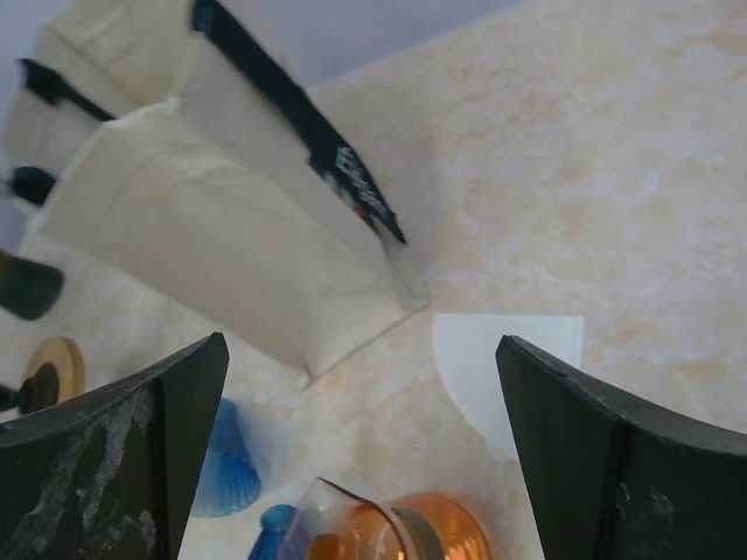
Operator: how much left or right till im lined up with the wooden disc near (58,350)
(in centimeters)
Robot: Left by 30.7 centimeters.
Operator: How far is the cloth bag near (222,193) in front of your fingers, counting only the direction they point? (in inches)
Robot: 5.9 inches.
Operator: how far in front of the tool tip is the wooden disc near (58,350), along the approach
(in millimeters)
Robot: 158 millimeters.
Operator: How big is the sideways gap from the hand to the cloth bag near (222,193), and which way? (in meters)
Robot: Left by 0.091 meters.
